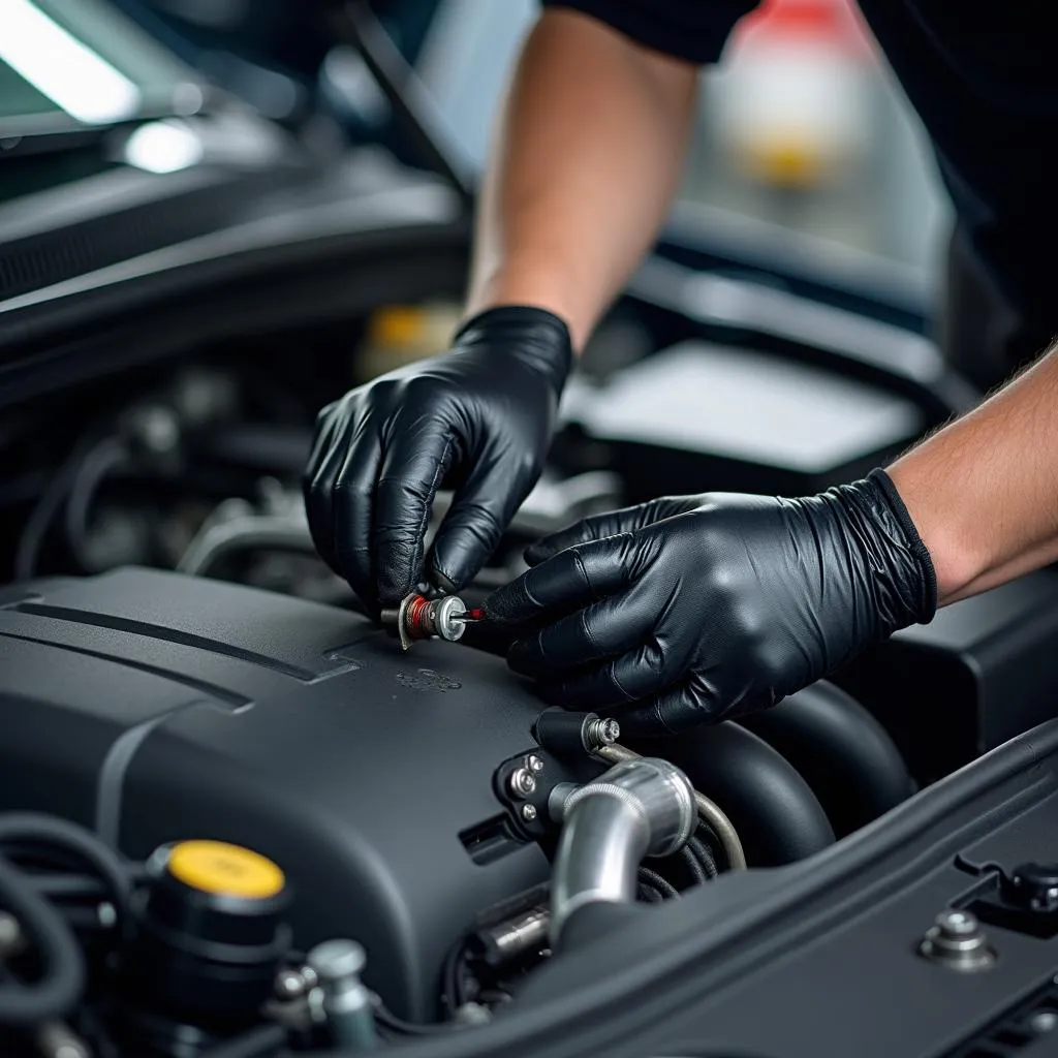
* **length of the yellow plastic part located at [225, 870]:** 4.5 cm
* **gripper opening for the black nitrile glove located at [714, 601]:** 10.1 cm
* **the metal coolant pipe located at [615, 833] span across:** 4.5 cm
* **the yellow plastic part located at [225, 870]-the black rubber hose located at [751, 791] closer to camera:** the yellow plastic part
